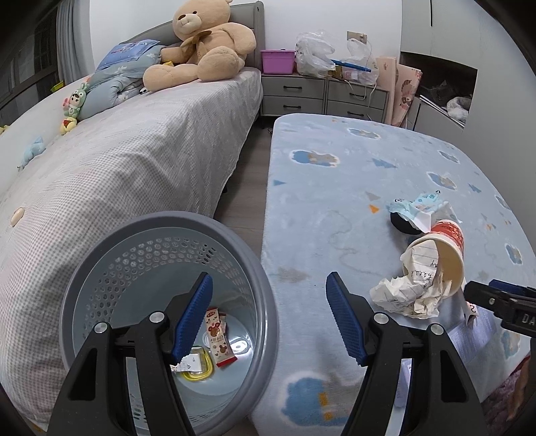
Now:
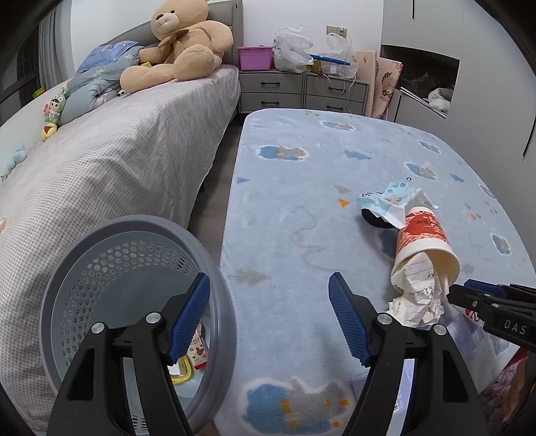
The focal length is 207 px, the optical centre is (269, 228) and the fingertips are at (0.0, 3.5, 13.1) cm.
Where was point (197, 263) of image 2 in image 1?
[241, 260]
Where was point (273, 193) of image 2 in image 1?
[309, 196]
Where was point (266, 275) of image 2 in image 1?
[306, 274]
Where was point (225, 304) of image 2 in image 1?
[269, 301]
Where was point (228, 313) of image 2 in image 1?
[272, 309]
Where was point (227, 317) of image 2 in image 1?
[270, 313]
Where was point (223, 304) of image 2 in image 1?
[267, 300]
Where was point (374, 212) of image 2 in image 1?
[403, 215]
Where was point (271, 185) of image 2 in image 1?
[306, 189]
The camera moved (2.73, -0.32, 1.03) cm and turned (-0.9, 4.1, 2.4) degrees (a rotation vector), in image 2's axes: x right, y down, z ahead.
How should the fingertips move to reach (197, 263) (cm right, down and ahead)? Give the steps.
In image 1: (241, 260)
Lens distortion: too large to triangulate
Estimated depth ≈ 17.4 cm
Right of the camera ≈ -6.3 cm
Down from the camera ≈ 3.1 cm
Offset = (right, down, depth) - fingertips = (-6.3, 3.1, 17.4) - (0.0, 3.5, 13.1) = (-6.3, -0.4, 4.3) cm
Is that point where the fingertips would close? no
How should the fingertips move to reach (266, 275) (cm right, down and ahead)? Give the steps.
In image 1: (306, 274)
Lens distortion: small
Without the rotation = (306, 274) rotated by (0.9, -4.1, -2.4) degrees = (293, 269)
Disparity in x = 293 - 266 = 27 px
Pixels from centre = 293 - 269 = 24 px
Depth = (focal length * move right - pixels from centre * move ahead) / disparity = (207 * 2.73 - 24 * 1.03) / 27 = (565.11 - 24.72) / 27 = 540.39 / 27 = 20.0 cm
Right of the camera = (x - centre x) * depth / focal length = (266 - 269) * 20.0 / 207 = -0.3 cm
Down from the camera = (y - centre y) * depth / focal length = (275 - 228) * 20.0 / 207 = 4.5 cm
Offset = (right, down, depth) - fingertips = (-0.3, 4.5, 20.0) - (0.0, 3.5, 13.1) = (-0.3, 1.0, 6.9) cm
Is that point where the fingertips would close? no
